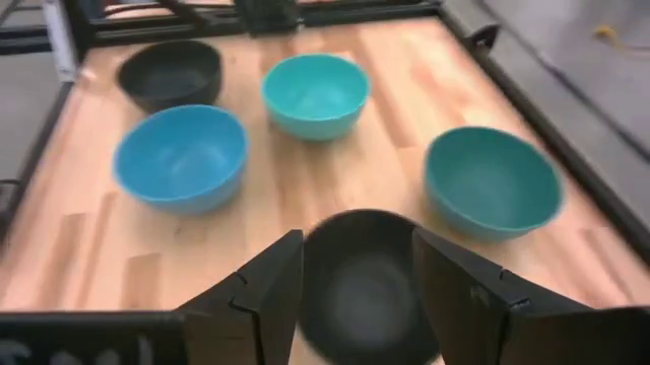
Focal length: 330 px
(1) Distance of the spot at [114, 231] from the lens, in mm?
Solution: ~390 mm
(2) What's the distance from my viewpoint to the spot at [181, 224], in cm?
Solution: ~39.7 cm
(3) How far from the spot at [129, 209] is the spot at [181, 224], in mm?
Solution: ~74 mm
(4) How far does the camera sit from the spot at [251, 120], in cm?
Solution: ~51.4 cm
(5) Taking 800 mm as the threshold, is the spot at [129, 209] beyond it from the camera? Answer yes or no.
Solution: no
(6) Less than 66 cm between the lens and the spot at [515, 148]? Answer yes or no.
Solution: yes
